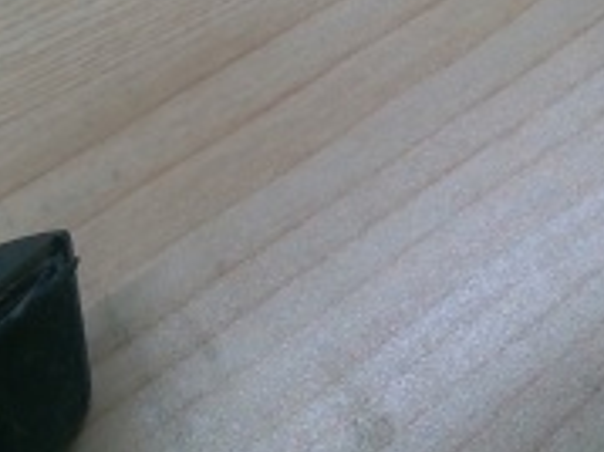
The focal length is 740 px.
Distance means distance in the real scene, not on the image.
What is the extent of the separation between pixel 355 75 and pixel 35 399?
0.229ft

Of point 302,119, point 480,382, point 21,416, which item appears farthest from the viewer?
point 302,119

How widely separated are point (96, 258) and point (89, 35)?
1.65 inches

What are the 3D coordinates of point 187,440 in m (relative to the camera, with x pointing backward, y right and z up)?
(-0.097, -0.015, -0.028)

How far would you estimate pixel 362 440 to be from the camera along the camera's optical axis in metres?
0.10

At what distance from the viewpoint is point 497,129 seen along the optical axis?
0.11 m

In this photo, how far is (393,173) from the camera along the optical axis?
0.11 meters

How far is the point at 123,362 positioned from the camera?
0.335 feet

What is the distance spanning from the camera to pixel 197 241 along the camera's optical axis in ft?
0.36

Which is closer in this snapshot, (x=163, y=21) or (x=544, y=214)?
(x=544, y=214)

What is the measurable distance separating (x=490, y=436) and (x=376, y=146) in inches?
1.82

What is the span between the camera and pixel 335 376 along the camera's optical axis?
0.10 metres

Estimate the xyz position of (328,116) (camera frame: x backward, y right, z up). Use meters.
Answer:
(-0.116, 0.004, 0.017)

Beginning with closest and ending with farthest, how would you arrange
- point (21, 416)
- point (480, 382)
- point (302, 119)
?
1. point (21, 416)
2. point (480, 382)
3. point (302, 119)

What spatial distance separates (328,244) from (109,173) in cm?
3.6

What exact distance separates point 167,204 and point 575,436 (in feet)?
0.22

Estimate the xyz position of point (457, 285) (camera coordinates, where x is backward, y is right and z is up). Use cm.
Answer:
(-10.2, 2.2, -0.8)

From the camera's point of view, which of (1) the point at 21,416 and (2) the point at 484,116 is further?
(2) the point at 484,116

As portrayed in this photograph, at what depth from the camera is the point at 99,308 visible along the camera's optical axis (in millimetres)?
106

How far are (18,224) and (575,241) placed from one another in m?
0.08

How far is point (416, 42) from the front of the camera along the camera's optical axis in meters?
0.12

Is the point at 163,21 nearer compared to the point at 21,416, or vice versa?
the point at 21,416

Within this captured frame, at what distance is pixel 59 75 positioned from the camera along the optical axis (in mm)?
125
